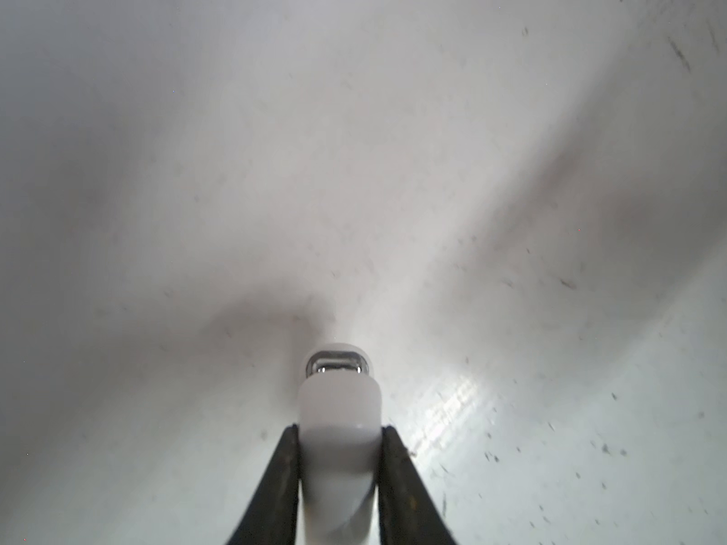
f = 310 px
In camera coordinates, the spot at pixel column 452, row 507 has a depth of 16.0 cm.
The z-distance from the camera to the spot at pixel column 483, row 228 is 15.9 cm.
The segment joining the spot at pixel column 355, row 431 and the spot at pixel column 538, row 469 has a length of 13.0 cm.
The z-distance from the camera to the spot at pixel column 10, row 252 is 13.5 cm.
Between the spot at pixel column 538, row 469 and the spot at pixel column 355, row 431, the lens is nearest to the spot at pixel column 355, row 431.
